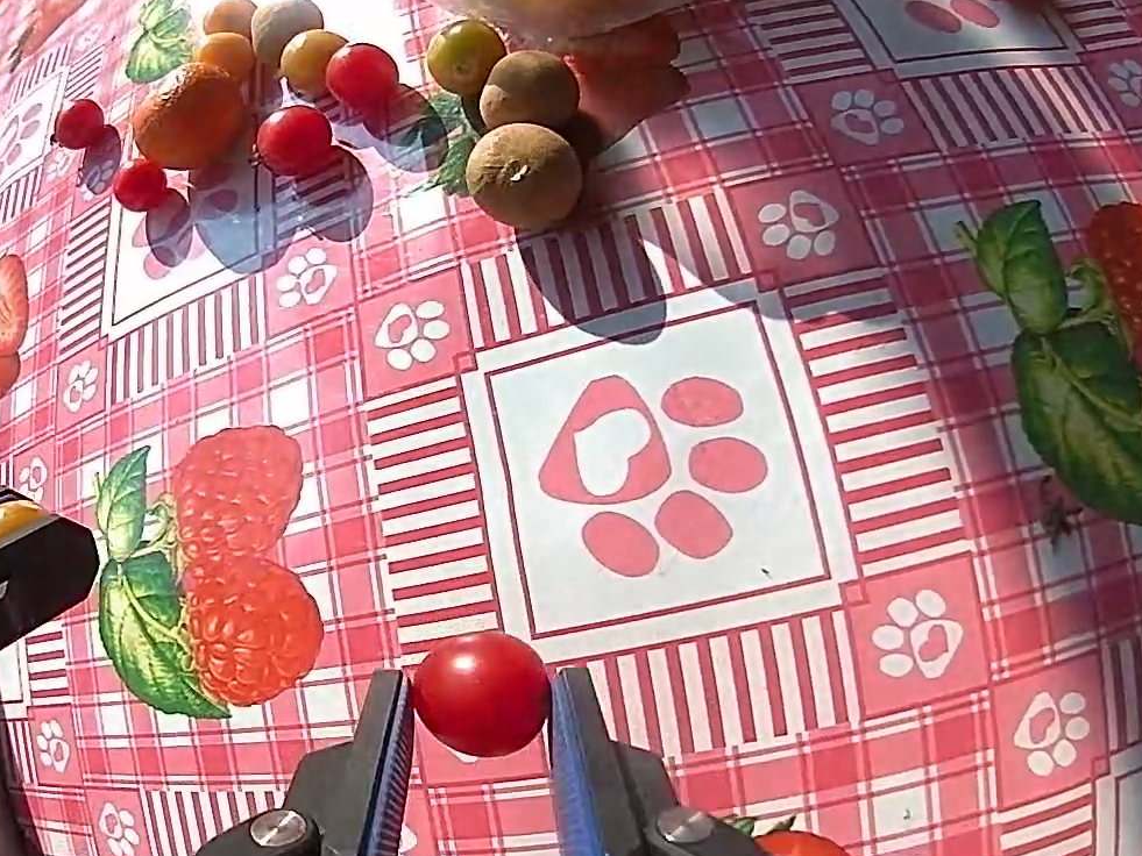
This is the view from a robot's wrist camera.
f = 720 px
Prompt: Which has the lower depth value, the red cherry tomato near (x=483, y=686) or the brown fruit near (x=529, y=88)?
Response: The red cherry tomato sits closer.

Prompt: How far from the brown fruit near (x=529, y=88) is the round fruit near (x=523, y=172)?
Response: Best guess: 3cm.

Prompt: Determine whether the red cherry tomato near (x=483, y=686) is narrower than 3.9cm.
Response: Yes

